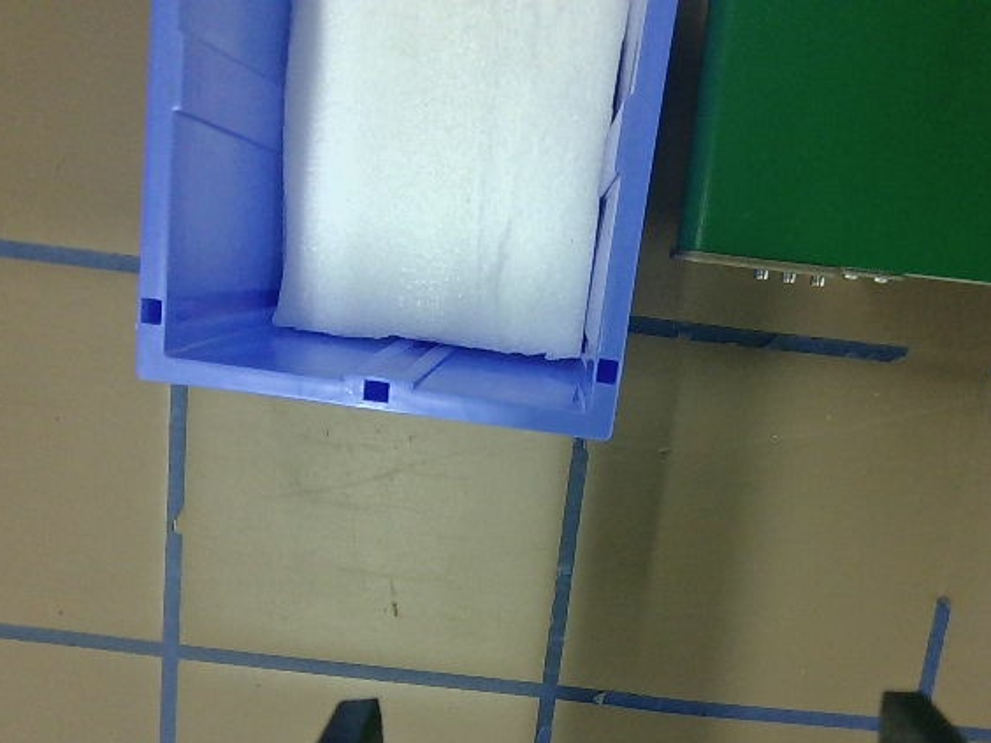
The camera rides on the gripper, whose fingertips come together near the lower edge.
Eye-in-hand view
> how far is the white foam sheet @ <445, 122> in front of gripper along the direction its pointing
[A] 21.1 inches
[B] 3.0 inches
[C] 11.0 inches
[D] 5.7 inches
[C] 11.0 inches
> Which way should you move, and how far in each direction, so you point directly at the blue plastic bin @ <218, 51>?
[A] 6.2 inches to the left, 7.7 inches up
[B] 6.2 inches to the right, 7.7 inches up
[C] 6.2 inches to the right, 7.7 inches down
[D] 6.2 inches to the left, 7.7 inches down
[A] 6.2 inches to the left, 7.7 inches up
> Sideways and up-down adjustment to point the claw at the white foam sheet @ <445, 122>?
[A] 2.9 inches to the left, 7.3 inches up
[B] 2.9 inches to the right, 7.3 inches up
[C] 2.9 inches to the right, 7.3 inches down
[D] 2.9 inches to the left, 7.3 inches down
[A] 2.9 inches to the left, 7.3 inches up
> how far do I still have to push forward to be even with the blue plastic bin @ <218, 51>
[A] 8.1 inches
[B] 14.3 inches
[C] 4.6 inches
[A] 8.1 inches
